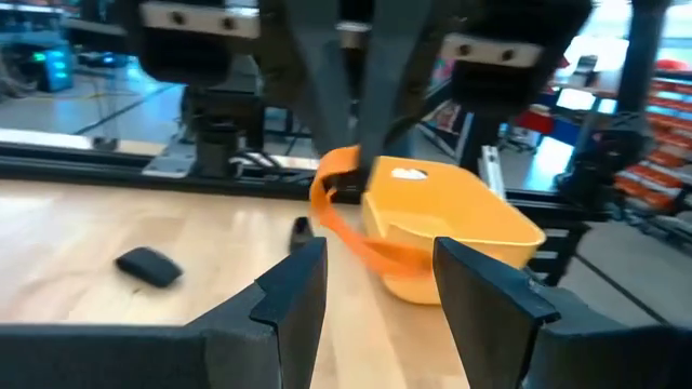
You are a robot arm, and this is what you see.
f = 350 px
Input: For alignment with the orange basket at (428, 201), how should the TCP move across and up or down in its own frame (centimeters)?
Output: right: 9.6 cm; down: 11.0 cm
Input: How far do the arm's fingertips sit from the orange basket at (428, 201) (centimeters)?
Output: 37.4 cm
